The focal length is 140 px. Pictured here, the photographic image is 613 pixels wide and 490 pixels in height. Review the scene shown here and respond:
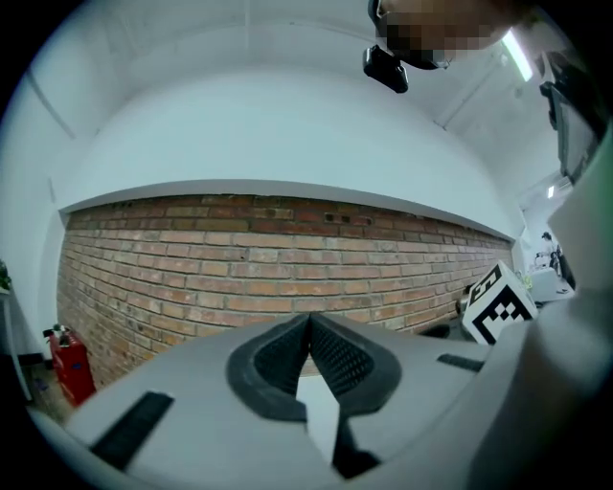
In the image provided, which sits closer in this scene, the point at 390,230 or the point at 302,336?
the point at 302,336

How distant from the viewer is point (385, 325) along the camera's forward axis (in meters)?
0.504

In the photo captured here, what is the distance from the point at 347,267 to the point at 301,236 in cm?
21.6

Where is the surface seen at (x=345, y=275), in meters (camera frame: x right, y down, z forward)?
(0.147, 0.121, 0.541)

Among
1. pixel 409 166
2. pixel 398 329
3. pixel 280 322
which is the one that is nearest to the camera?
pixel 280 322

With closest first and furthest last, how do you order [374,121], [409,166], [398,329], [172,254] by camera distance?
[172,254] → [398,329] → [409,166] → [374,121]

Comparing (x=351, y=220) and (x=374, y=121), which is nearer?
(x=351, y=220)

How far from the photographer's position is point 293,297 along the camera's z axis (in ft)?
1.618

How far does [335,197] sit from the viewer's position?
1.786 feet

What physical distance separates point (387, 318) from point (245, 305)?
556 millimetres

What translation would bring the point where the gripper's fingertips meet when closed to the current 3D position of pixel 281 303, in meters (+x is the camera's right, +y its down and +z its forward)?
(-0.099, 0.156, 0.368)

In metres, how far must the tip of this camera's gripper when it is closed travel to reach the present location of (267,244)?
0.449

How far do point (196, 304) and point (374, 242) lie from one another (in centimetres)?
74.8

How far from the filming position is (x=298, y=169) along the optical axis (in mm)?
469

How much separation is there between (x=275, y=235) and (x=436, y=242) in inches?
34.48

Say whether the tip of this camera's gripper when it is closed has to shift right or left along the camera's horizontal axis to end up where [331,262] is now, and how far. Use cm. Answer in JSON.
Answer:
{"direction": "right", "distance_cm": 8.7}

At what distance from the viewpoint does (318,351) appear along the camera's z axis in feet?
0.306

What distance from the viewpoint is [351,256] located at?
0.566 m

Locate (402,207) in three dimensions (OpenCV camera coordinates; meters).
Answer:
(0.436, -0.168, 0.579)

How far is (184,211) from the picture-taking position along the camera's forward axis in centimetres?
50.7

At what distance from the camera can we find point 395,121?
29.55 inches

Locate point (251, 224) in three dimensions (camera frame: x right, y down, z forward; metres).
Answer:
(-0.217, -0.076, 0.539)

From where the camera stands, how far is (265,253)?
0.519 m

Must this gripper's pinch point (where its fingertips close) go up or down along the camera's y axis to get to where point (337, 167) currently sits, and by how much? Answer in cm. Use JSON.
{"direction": "up", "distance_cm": 34.5}

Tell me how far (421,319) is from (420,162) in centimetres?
84.8

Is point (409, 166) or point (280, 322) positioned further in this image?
point (409, 166)

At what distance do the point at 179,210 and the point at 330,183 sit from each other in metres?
0.645
